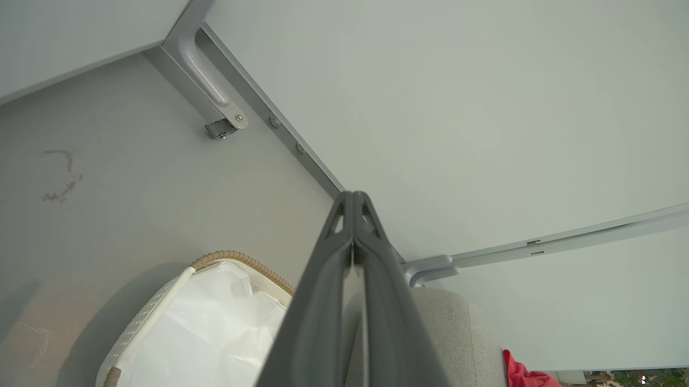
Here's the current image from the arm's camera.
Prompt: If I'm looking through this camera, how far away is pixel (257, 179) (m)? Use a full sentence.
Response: Looking through the camera, pixel (257, 179) is about 0.629 metres away.

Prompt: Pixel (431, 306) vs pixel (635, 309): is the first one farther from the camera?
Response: nope

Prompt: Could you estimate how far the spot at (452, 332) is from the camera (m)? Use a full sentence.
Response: Measured from the camera, the spot at (452, 332) is 0.523 metres away.

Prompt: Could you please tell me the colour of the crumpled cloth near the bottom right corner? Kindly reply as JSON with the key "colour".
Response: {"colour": "red"}

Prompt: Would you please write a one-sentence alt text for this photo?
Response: A robot gripper points toward large pale panels with metal framing, above a lined container.

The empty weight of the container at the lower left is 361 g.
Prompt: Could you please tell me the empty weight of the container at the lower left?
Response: 361 g

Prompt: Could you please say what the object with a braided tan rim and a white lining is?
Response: A lined basket

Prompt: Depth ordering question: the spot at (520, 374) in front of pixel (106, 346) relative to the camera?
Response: nope

